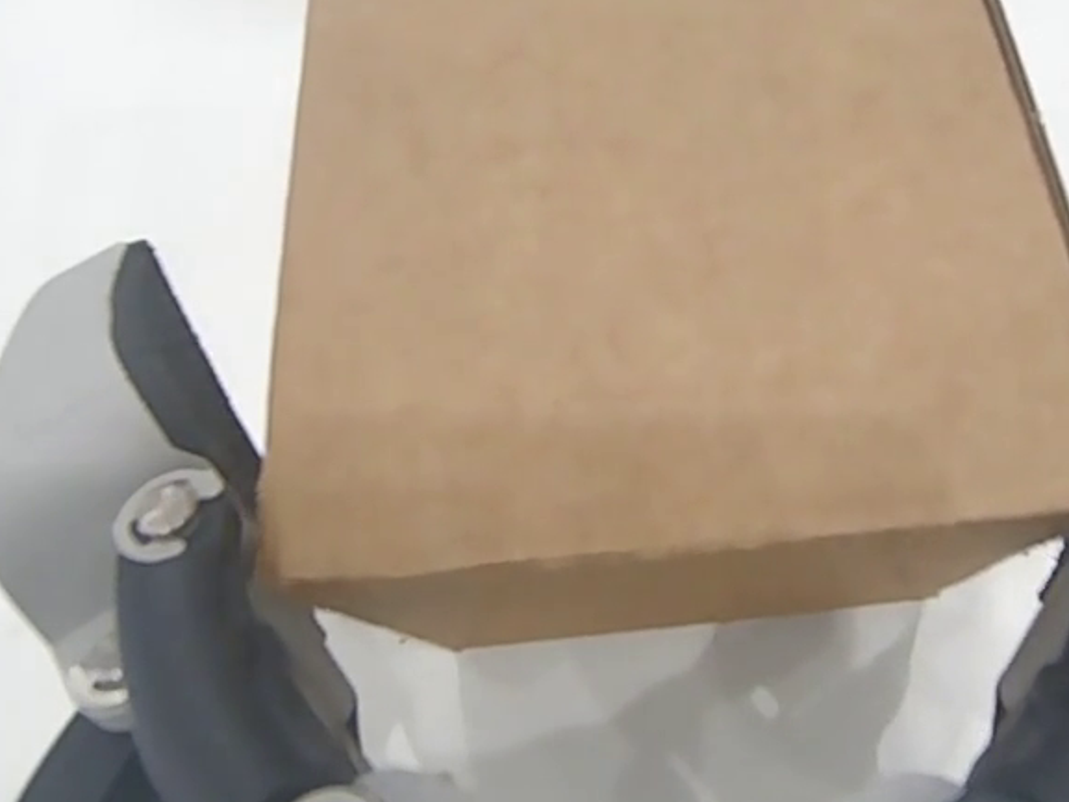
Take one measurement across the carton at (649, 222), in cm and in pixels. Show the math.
Physical size ≈ 8.1 cm
Opposite edges: (281, 261), (1061, 180)
Size in the image = √((1061 - 281)² + (261 - 180)²) = 784 px
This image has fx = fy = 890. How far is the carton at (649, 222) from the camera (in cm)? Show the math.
Depth = focal length · physical size / size in the image = 890 · 8.1 / 784 = 9.2 cm
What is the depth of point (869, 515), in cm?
7.7
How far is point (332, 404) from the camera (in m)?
0.082
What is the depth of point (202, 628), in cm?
7.2
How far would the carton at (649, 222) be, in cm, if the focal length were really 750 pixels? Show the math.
Depth = focal length · physical size / size in the image = 750 · 8.1 / 784 = 7.7 cm
